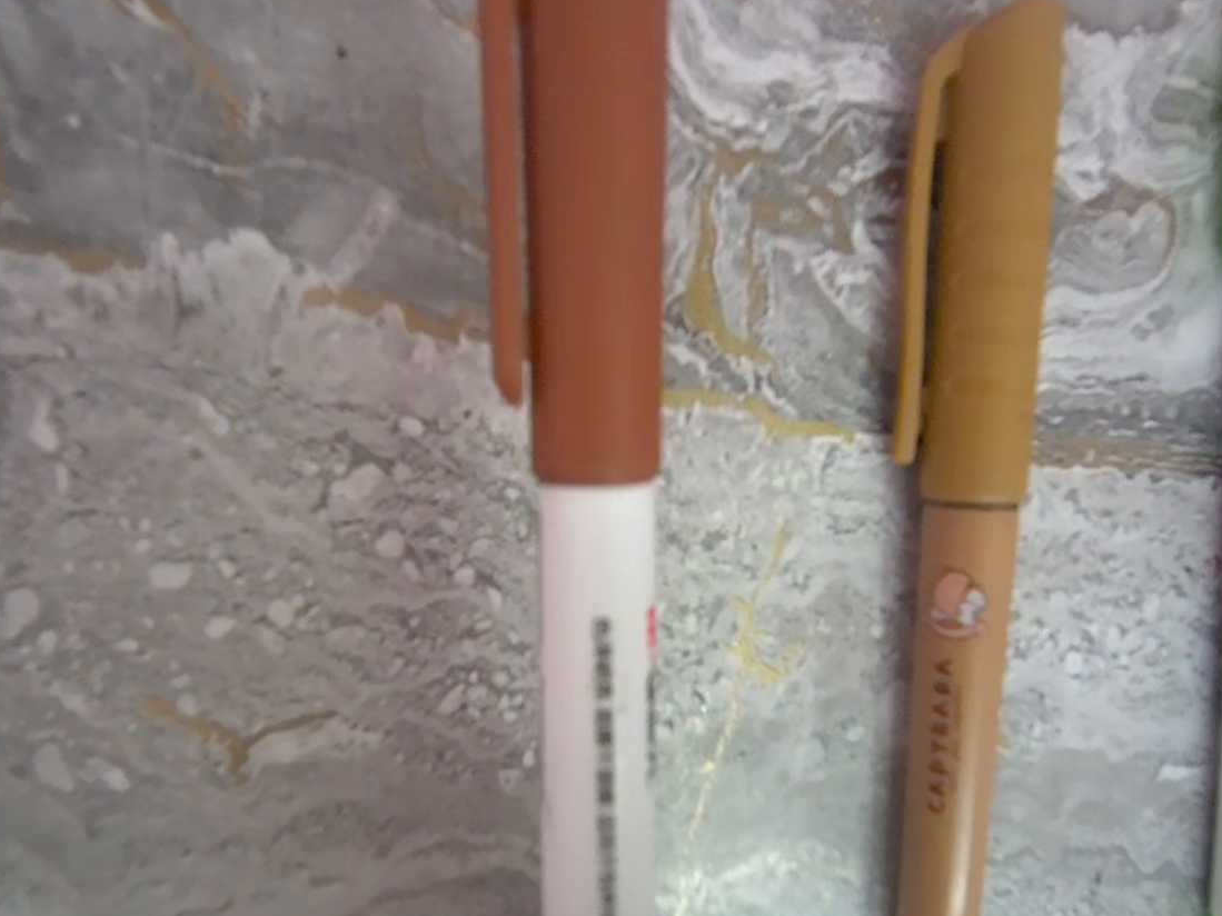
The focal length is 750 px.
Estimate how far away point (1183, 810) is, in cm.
12.4
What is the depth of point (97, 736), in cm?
8.5
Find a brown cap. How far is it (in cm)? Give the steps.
Pixel: (992, 83)
Edges: (901, 240), (1048, 252)
Span in pixels = √((1048 - 901)² + (252 - 240)²) = 147 px
Real span ≈ 1.8 cm
Distance = focal length · real span / span in pixels = 750 · 1.8 / 147 = 9.2 cm
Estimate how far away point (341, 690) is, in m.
0.091
